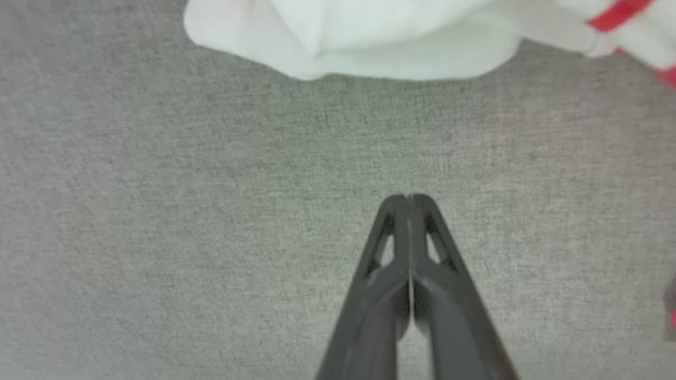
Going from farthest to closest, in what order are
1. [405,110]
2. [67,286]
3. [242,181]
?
[67,286] → [242,181] → [405,110]

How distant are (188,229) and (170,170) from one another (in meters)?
0.023

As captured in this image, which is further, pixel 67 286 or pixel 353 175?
pixel 67 286

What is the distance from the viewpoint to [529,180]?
0.379 feet

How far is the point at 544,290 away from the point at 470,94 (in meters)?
0.070

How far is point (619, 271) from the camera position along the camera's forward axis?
122 mm

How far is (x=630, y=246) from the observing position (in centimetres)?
11.6

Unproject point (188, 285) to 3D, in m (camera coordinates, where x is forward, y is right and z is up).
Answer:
(0.180, -0.055, -0.035)

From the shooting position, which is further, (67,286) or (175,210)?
(67,286)

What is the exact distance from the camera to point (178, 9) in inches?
4.89

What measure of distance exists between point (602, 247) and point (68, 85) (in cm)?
17.2

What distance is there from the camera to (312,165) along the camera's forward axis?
0.135 m

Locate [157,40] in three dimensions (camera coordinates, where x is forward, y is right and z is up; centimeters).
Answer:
(13.1, -5.2, 4.4)

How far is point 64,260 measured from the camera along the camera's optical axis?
0.191 metres

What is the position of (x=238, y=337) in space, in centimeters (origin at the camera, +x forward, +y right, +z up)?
(19.0, -3.9, -5.8)

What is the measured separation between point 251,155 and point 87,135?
0.058 meters

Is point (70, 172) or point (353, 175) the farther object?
point (70, 172)

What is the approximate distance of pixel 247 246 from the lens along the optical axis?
0.160m

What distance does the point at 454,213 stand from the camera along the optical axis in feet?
0.420

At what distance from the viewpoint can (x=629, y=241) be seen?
0.116 meters

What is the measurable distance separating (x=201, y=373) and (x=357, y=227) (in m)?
0.117

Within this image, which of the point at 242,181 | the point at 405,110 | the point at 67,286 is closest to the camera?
the point at 405,110
